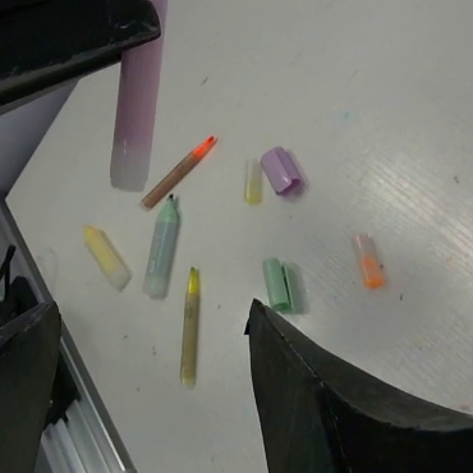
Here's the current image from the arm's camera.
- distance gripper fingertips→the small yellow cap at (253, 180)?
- 32.3 centimeters
